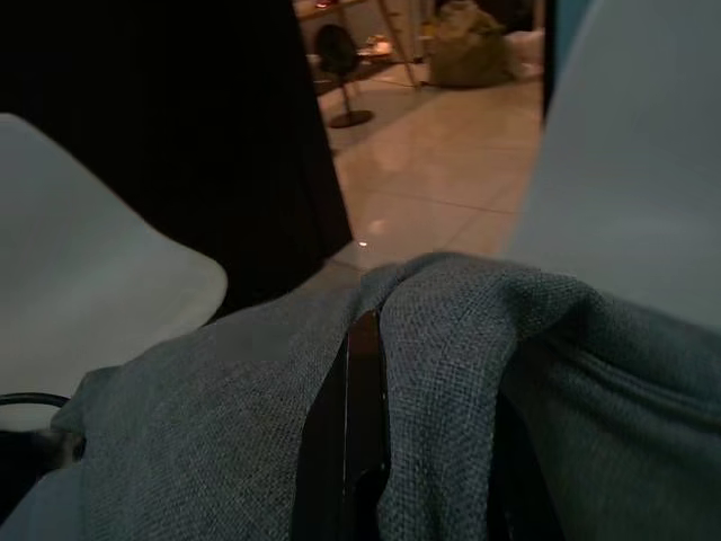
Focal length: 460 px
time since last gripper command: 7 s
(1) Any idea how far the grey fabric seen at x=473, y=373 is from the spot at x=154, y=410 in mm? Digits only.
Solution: 84
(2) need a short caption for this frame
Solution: Close-up of draped cloth in a dim room with a tiled floor behind it.
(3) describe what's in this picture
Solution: A grey woven cloth fills the foreground between pale, smooth curved surfaces, with a dark panel behind it and a shiny floor beyond where a fan-like object on a stand and a bulky brownish bundle are visible.
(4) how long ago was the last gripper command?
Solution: The last gripper command was 7 s ago.
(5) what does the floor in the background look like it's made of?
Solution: It looks like glossy ceramic or stone tile.
